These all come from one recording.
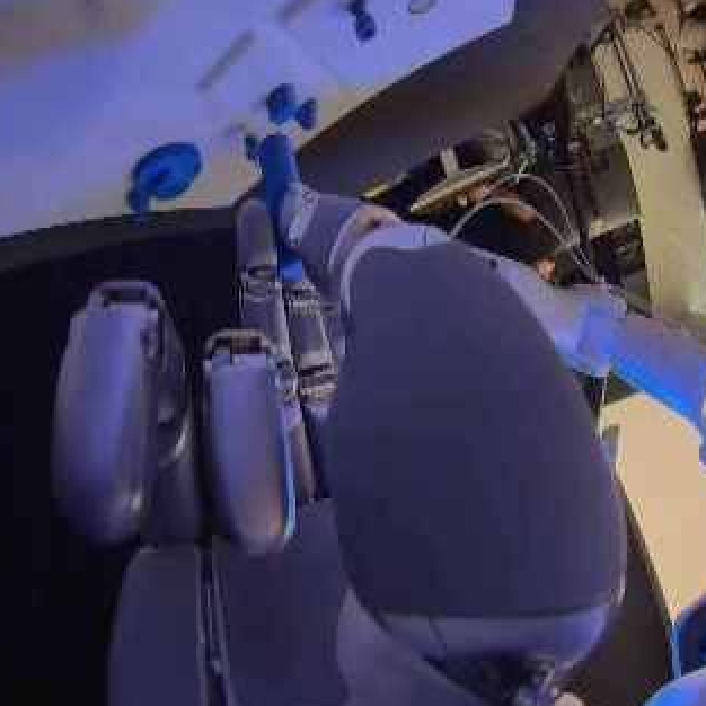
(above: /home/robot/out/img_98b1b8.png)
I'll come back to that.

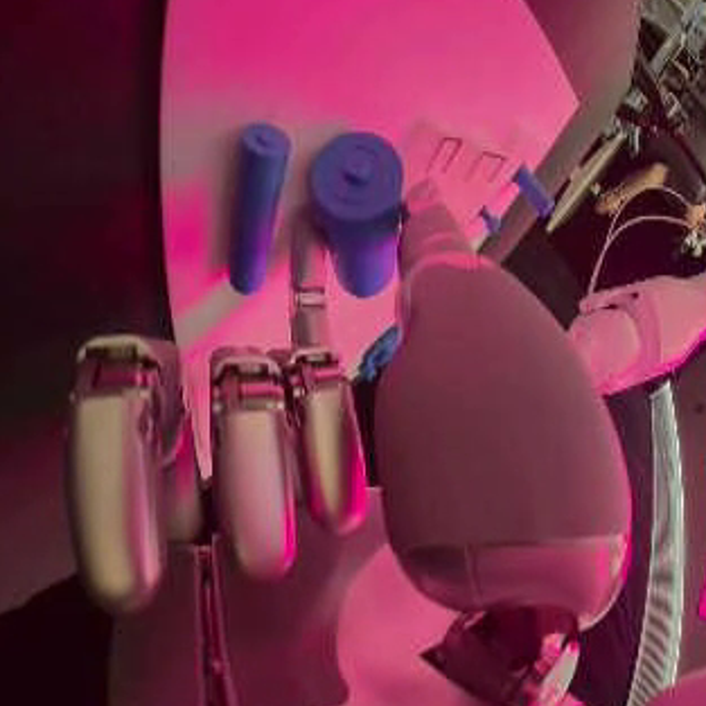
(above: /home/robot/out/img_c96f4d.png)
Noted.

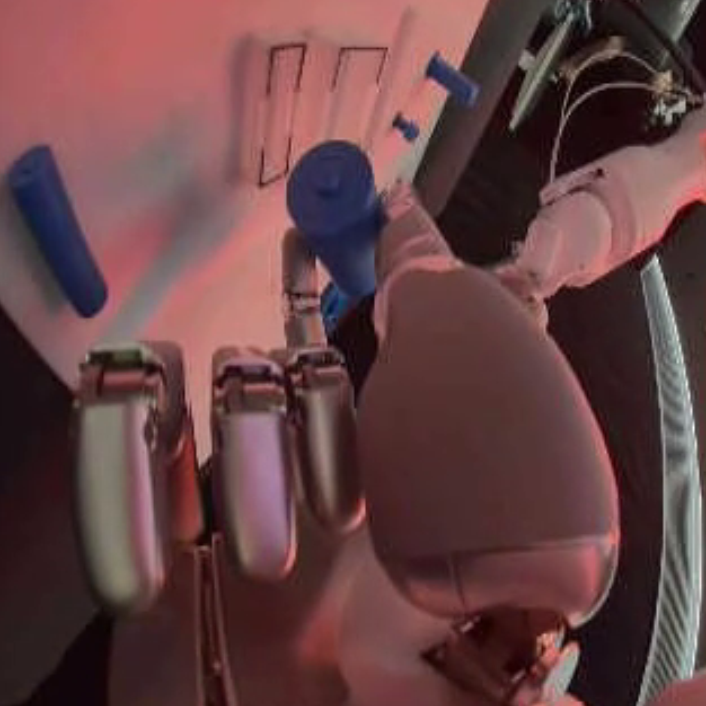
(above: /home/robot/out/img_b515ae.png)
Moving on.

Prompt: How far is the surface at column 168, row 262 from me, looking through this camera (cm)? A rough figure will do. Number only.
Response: 13

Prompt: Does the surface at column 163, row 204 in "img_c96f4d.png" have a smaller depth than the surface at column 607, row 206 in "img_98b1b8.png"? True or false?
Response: True

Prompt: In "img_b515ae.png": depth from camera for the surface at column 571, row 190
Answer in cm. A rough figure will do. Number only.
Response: 28

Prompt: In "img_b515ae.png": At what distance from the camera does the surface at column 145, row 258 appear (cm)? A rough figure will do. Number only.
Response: 11

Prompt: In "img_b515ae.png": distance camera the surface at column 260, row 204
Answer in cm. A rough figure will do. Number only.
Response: 16

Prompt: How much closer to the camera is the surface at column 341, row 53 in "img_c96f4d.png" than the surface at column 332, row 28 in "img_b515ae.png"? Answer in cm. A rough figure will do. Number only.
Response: 4

